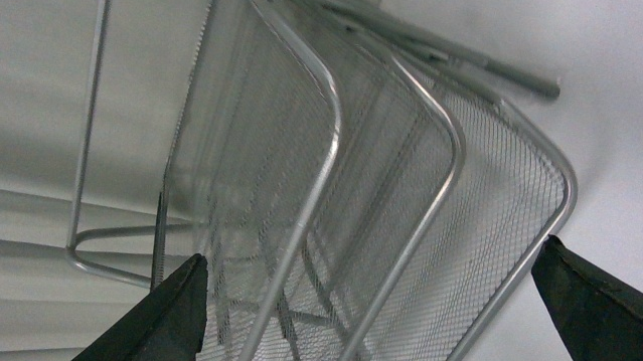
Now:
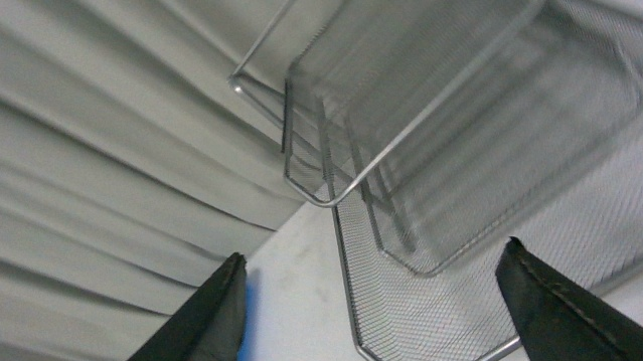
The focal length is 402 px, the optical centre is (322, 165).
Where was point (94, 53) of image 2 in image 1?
out of view
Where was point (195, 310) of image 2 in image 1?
on the gripper
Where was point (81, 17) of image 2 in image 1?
out of view
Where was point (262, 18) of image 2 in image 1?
[103, 137]
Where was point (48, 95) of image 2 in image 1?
out of view
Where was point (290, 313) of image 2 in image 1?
out of view
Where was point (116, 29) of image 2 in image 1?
out of view
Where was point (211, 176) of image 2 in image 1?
hidden
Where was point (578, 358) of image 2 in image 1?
on the gripper
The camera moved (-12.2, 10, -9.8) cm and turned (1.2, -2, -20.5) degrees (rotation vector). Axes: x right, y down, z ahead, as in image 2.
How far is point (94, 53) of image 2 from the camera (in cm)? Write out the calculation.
Same point in image 1: out of view, so can't triangulate
Estimated depth: about 52.0 cm
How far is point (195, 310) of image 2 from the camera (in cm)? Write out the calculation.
Same point in image 1: it moves with the camera, so can't triangulate
Estimated depth: about 7.6 cm
